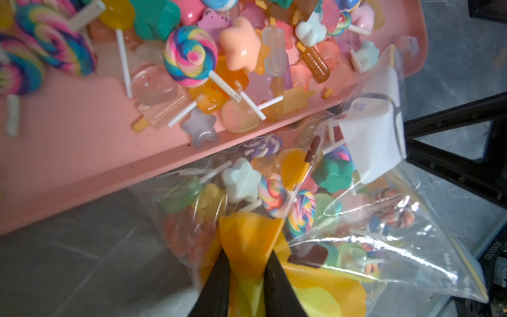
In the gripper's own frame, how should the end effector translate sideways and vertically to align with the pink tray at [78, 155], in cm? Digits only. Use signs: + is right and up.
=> (-8.3, 4.9)
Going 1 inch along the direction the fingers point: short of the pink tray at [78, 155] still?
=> Nope
